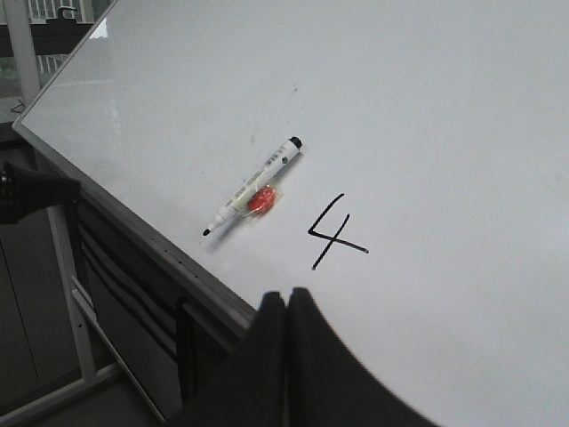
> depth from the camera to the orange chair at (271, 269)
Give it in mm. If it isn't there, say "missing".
missing
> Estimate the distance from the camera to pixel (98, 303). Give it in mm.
902 millimetres
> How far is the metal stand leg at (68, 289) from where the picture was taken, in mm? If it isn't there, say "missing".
1173 millimetres
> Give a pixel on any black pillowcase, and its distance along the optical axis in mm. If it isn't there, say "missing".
missing
